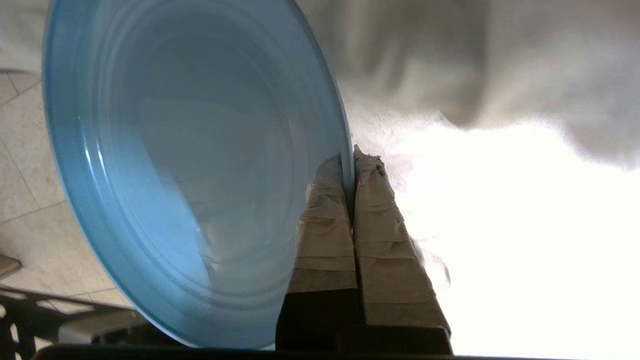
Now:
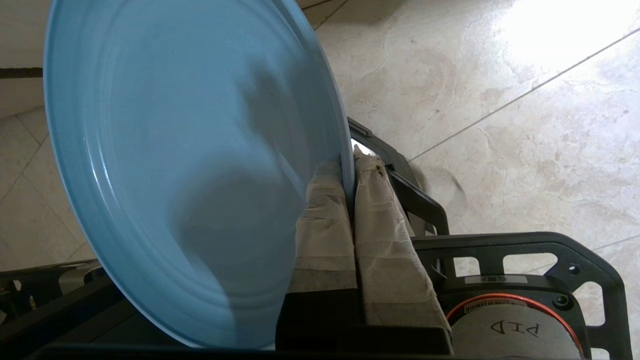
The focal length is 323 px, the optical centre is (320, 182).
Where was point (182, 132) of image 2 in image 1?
out of view
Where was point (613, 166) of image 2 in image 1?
[587, 302]
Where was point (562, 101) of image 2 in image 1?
[565, 237]
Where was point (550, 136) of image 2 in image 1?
[545, 262]
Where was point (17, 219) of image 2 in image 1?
out of view
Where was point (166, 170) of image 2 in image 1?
out of view
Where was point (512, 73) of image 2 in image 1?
[532, 200]
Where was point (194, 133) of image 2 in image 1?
out of view
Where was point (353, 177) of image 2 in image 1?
on the gripper
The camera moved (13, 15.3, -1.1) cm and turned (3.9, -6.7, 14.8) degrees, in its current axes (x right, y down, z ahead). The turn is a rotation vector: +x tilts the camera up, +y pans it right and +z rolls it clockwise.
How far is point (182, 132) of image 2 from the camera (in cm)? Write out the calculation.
Match in image 1: out of view, so can't triangulate
Estimated depth ~ 17.8 cm
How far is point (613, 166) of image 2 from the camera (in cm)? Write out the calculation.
Match in image 1: (587, 302)
Lens distortion: small
With the camera's turn undone = (587, 302) rotated by (-3.9, 6.7, -14.8) degrees = (694, 255)
Shift in y = 255 - 166 = 89 px
Pixels from centre = 255 - 182 = 73 px
Depth = (focal length * move down - pixels from centre * move ahead) / shift = (323 * 15.3 - 73 * (-1.1)) / 89 = (4941.9 - (-80.3)) / 89 = 5022.2 / 89 = 56.4 cm
